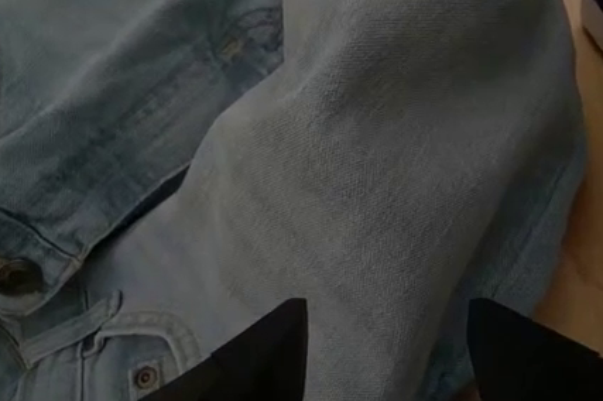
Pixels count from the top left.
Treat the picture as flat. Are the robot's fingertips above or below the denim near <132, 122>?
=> below
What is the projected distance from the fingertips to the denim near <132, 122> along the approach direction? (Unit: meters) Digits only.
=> 0.113
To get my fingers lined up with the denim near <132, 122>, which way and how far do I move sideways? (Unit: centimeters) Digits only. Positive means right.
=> -10.5
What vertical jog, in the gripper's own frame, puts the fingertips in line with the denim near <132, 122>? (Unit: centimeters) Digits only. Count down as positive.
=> -3.3
